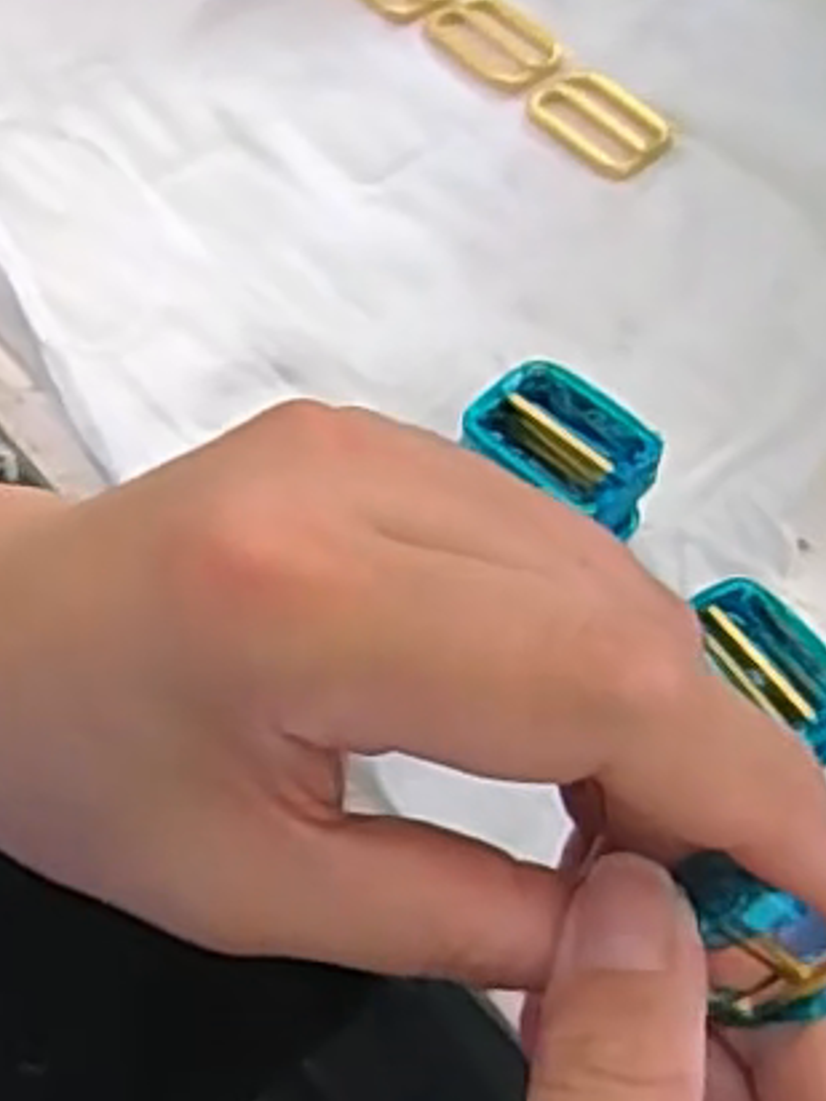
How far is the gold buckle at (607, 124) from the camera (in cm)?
49.1
